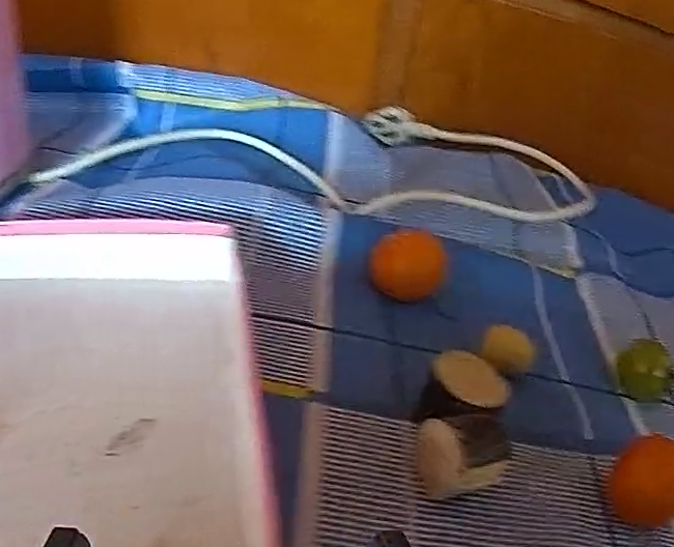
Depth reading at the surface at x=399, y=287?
~33.1 cm.
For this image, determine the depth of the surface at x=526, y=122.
~53.4 cm.
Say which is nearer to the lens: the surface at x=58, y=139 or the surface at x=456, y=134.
The surface at x=58, y=139.
